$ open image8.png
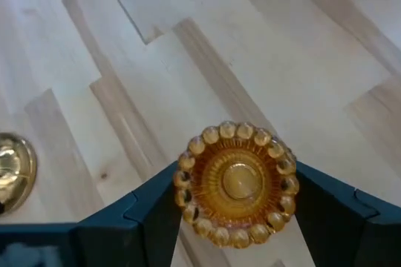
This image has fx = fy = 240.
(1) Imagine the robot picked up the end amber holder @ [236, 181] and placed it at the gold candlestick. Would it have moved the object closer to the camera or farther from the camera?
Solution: farther
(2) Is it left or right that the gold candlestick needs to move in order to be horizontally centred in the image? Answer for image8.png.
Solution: right
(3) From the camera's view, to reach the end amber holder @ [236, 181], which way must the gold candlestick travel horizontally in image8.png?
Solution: right
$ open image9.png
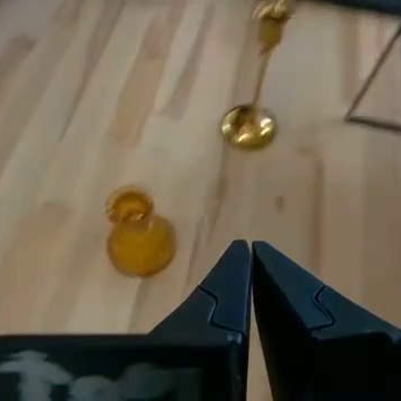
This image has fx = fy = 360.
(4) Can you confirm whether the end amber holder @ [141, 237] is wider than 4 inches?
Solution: nope
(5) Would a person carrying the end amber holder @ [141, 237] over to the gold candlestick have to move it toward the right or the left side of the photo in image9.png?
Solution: right
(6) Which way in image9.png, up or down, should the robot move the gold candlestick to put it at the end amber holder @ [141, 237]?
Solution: down
